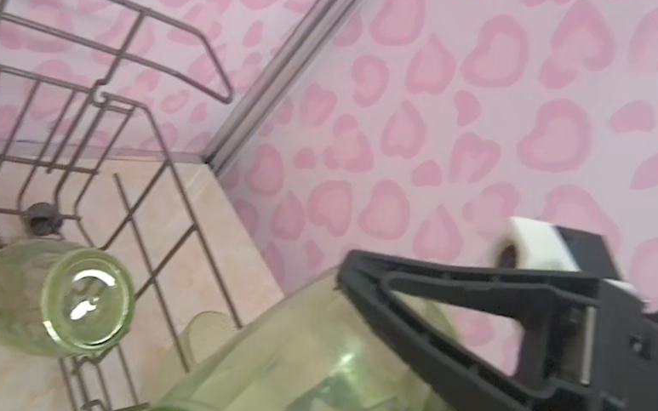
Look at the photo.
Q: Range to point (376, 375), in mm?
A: From the look of it, point (376, 375) is 169 millimetres from the camera.
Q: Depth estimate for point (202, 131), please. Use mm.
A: The scene depth at point (202, 131) is 816 millimetres.
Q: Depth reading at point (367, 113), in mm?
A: From where the picture was taken, point (367, 113) is about 766 millimetres away.
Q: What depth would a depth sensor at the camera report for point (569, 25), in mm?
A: Point (569, 25) is at a depth of 657 millimetres.
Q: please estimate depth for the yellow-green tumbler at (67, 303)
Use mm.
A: The distance between the lens and the yellow-green tumbler at (67, 303) is 339 millimetres.
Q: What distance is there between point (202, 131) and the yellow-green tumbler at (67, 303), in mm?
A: From point (202, 131) to the yellow-green tumbler at (67, 303) it is 502 millimetres.
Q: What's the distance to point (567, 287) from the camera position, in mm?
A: In this image, the depth of point (567, 287) is roughly 185 millimetres.
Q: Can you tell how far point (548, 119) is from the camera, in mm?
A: The depth of point (548, 119) is 665 millimetres.
